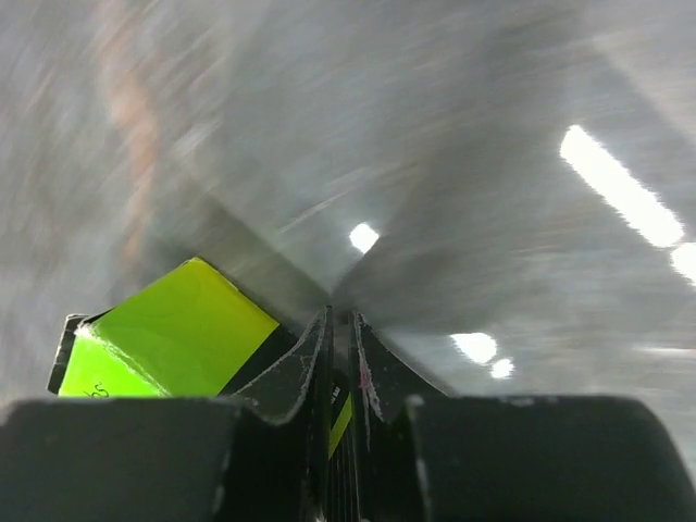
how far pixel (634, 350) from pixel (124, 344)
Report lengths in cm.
about 15.1 centimeters
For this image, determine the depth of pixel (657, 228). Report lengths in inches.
about 4.4 inches
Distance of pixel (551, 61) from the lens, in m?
about 0.105 meters
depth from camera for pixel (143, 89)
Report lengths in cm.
about 14.5 centimeters
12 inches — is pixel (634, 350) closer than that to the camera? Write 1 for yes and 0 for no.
1
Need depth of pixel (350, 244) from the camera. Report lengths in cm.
about 14.3 centimeters
